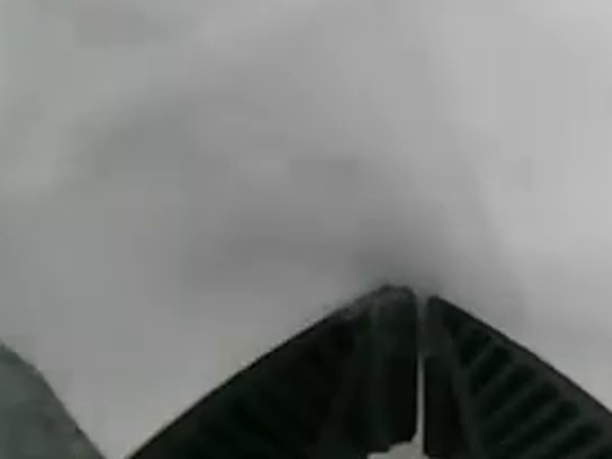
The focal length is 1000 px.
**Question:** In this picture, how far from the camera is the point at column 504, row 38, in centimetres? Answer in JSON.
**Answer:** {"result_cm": 11.2}

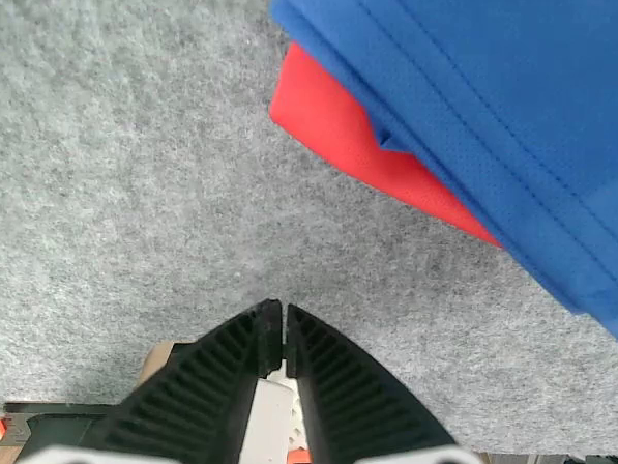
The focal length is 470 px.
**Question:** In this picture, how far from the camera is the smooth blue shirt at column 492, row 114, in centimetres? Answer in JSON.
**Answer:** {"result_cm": 11.6}

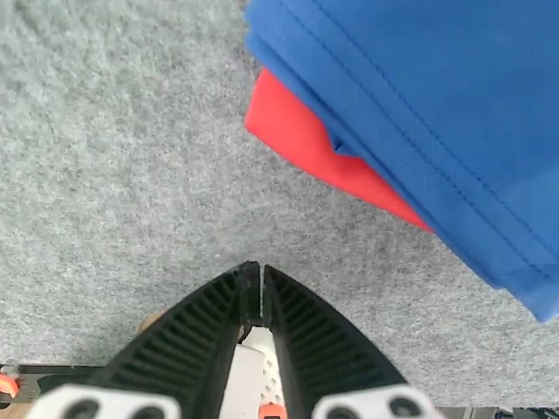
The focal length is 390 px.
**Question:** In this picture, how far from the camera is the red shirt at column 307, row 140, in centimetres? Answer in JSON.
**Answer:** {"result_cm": 14.7}

